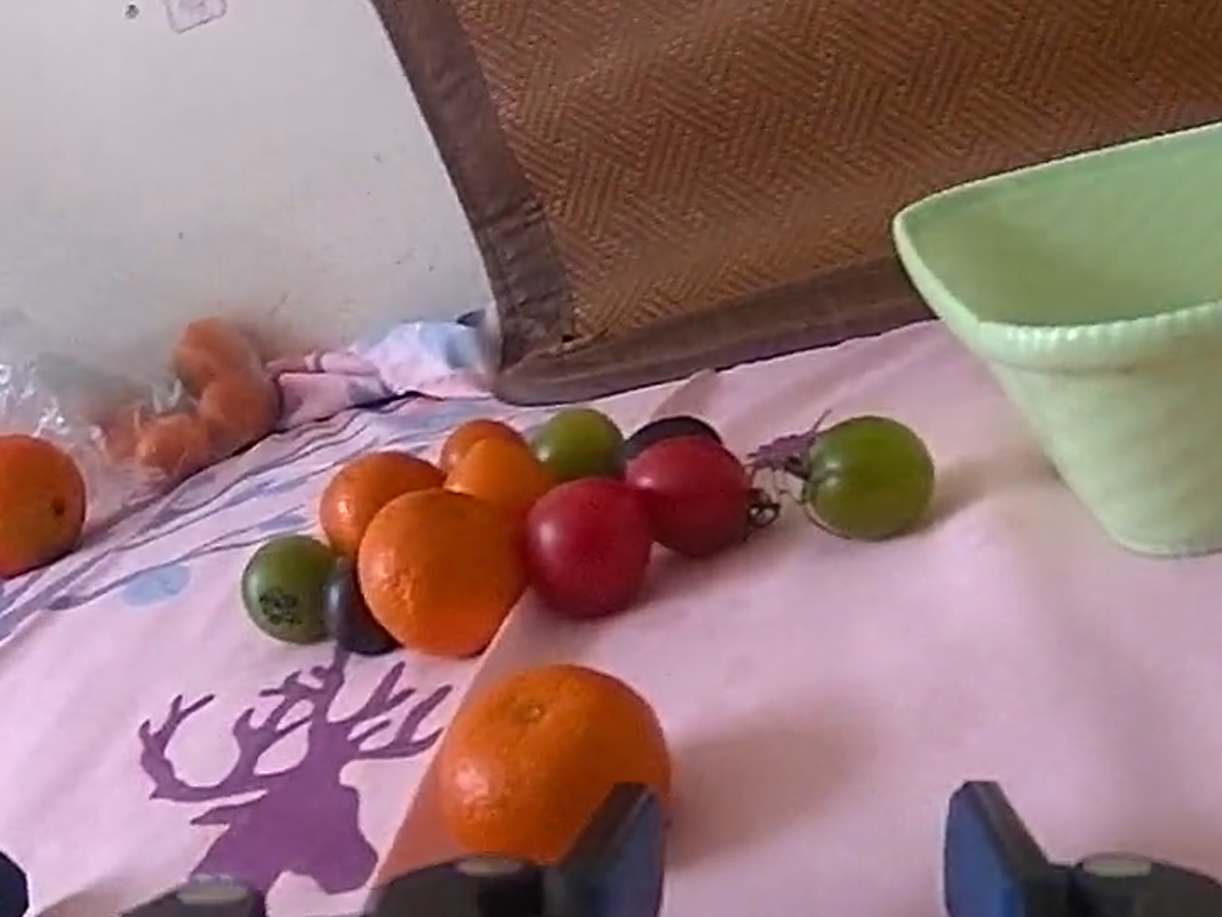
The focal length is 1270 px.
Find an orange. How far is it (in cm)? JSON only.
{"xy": [539, 744], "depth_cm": 19.8}
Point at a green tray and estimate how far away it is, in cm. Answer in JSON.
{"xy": [1199, 416], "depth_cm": 21.7}
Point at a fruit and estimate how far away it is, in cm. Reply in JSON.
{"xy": [12, 492], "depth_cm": 46.8}
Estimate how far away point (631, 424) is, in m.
0.43
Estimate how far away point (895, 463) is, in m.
0.28
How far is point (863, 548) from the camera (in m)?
0.28
